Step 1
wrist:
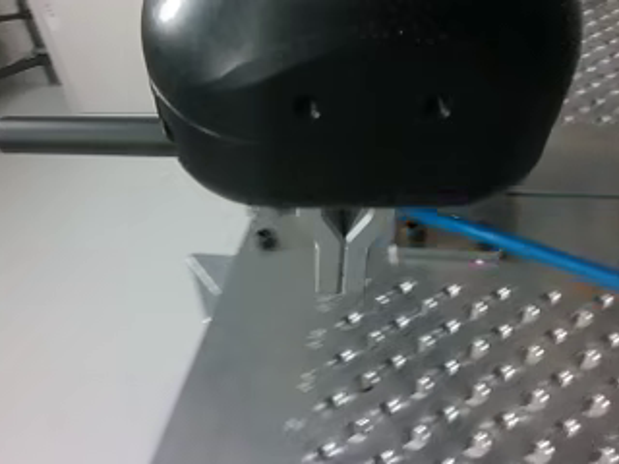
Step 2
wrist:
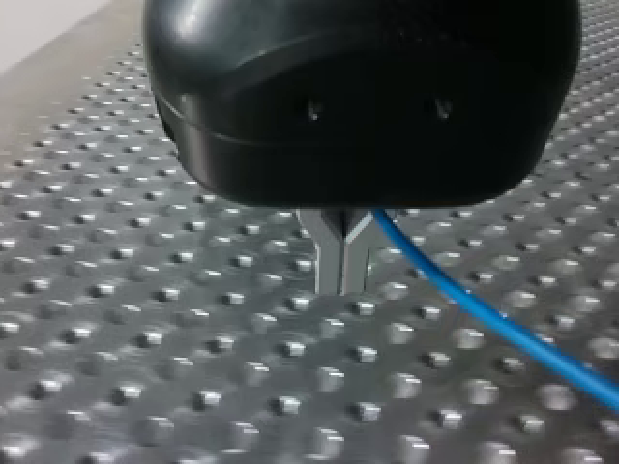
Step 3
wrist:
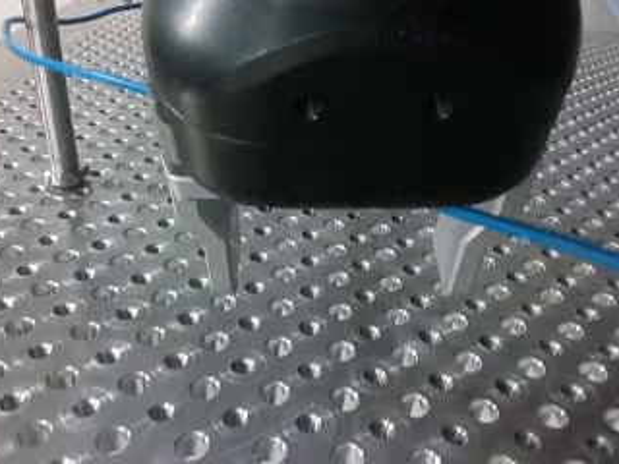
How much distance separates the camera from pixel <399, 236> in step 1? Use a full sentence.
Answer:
Judging by eye, pixel <399, 236> in step 1 is 277 mm from the camera.
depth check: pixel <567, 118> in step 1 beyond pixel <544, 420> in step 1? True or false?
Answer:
true
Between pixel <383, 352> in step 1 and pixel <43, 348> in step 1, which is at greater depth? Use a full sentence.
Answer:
Between pixel <383, 352> in step 1 and pixel <43, 348> in step 1, the more distant from the lens is pixel <43, 348> in step 1.
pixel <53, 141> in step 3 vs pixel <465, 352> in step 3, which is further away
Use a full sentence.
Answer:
Of pixel <53, 141> in step 3 and pixel <465, 352> in step 3, the more remote from the camera is pixel <53, 141> in step 3.
